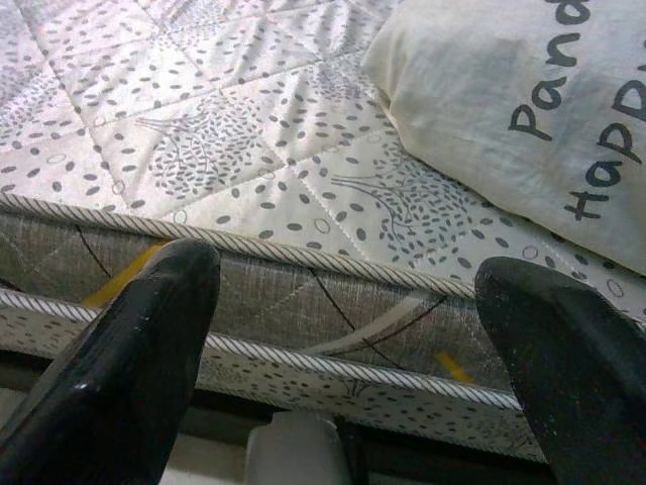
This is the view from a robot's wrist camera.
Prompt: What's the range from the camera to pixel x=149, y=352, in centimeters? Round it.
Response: 6cm.

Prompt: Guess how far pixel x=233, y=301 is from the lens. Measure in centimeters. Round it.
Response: 24cm.

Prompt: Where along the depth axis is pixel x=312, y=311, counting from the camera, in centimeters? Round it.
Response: 23cm.

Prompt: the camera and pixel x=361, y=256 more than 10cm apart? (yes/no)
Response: Yes.

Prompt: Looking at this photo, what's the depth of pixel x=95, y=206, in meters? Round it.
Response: 0.24m.

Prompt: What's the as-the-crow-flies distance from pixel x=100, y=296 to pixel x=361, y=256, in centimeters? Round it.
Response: 16cm.

